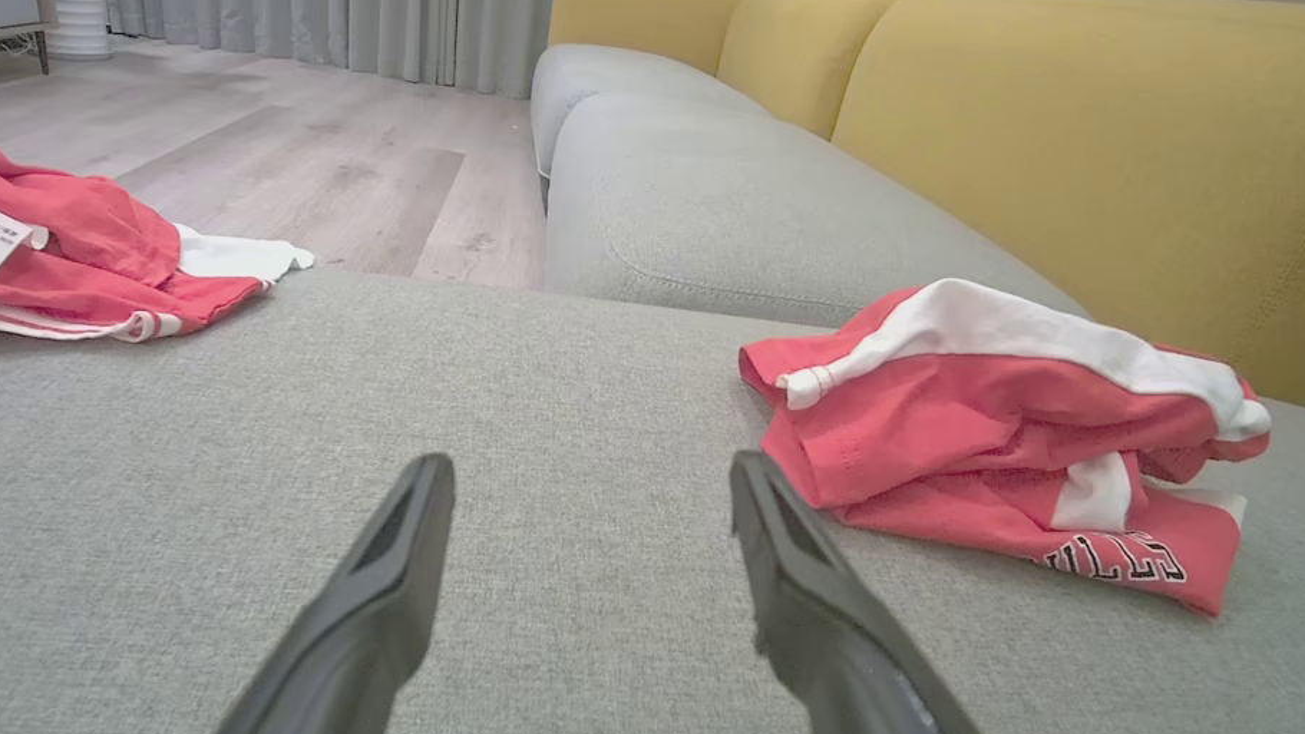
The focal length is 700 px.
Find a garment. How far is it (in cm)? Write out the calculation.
Position in the image: (990, 445)
Edges: (968, 544), (1029, 299)
Apparent span = sqrt((1029 - 968)**2 + (544 - 299)**2) = 252 px
Physical span ~ 9.7 cm
Depth = focal length * physical span / apparent span = 700 * 9.7 / 252 = 26.9 cm
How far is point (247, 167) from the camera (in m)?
1.797
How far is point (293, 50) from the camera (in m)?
3.303
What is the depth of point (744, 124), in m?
1.290
